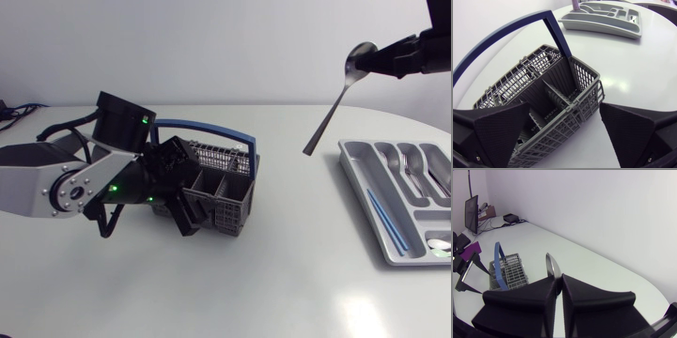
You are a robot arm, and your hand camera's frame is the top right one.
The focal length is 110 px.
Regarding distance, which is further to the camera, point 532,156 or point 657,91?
point 657,91

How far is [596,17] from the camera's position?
0.416 m

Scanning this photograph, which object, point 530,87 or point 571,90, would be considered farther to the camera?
point 571,90

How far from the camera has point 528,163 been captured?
15.6 centimetres

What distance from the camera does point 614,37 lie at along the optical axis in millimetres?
369

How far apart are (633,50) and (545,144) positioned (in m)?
0.363

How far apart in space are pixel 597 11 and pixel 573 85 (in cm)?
49.4

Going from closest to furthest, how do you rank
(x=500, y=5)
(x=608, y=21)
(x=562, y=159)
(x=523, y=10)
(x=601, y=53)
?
(x=562, y=159) → (x=601, y=53) → (x=608, y=21) → (x=500, y=5) → (x=523, y=10)

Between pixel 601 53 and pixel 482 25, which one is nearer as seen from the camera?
pixel 601 53

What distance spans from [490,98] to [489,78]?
0.321 metres

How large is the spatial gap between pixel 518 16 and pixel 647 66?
752mm

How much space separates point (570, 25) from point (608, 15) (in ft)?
0.627

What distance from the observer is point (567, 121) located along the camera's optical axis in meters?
0.152

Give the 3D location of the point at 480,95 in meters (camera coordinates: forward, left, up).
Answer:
(0.380, 0.365, -0.055)

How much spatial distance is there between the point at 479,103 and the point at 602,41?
410 mm

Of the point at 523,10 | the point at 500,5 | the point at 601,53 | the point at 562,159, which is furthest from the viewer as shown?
the point at 523,10

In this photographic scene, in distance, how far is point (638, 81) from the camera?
0.248 meters

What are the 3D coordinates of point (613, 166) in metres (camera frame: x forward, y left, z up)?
(0.161, -0.095, -0.164)

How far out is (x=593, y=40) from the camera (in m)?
0.387

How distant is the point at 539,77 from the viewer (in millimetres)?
179

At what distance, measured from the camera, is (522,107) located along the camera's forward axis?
0.285 feet

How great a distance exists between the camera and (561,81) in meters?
0.210

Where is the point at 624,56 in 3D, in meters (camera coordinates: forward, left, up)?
(0.309, -0.185, 0.085)
